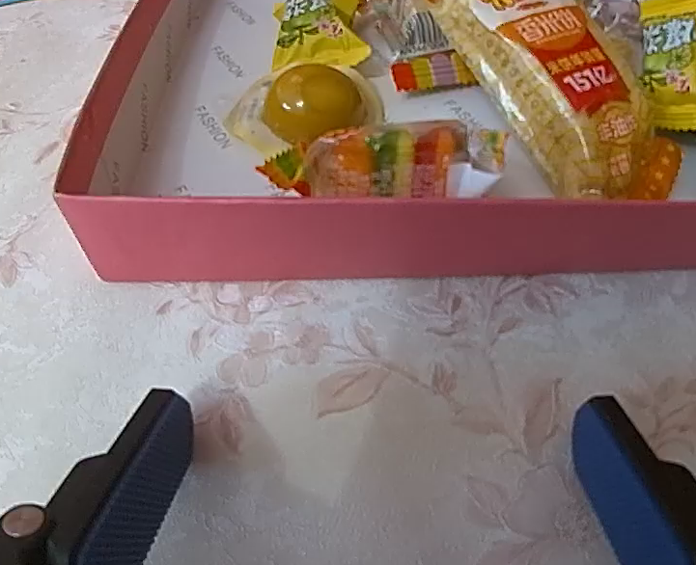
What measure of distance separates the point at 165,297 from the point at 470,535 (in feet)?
0.296

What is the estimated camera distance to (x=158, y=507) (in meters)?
0.097

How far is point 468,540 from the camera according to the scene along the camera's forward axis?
0.107 meters

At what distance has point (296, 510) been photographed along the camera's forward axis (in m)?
0.113

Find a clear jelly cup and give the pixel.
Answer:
[306,101]

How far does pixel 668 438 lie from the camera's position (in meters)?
0.116

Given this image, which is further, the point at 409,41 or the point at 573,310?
the point at 409,41

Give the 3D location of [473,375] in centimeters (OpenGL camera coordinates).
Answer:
(2.8, -2.1, -12.8)

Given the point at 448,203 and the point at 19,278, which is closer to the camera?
the point at 448,203

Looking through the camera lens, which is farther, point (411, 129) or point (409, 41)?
point (409, 41)

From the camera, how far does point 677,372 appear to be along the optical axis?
4.91 inches

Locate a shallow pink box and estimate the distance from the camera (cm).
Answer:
(500, 238), 12.6 cm

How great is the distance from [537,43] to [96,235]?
0.405 feet

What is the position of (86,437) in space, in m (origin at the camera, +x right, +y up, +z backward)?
(-0.059, -0.036, -0.122)

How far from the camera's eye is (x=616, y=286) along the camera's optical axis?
139mm

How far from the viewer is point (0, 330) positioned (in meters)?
0.138

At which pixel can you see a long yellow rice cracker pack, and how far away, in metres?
(549, 68), 0.142 metres

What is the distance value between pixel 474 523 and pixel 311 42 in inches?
5.77

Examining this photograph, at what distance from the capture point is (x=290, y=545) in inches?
4.27

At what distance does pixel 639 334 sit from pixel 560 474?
0.140 ft
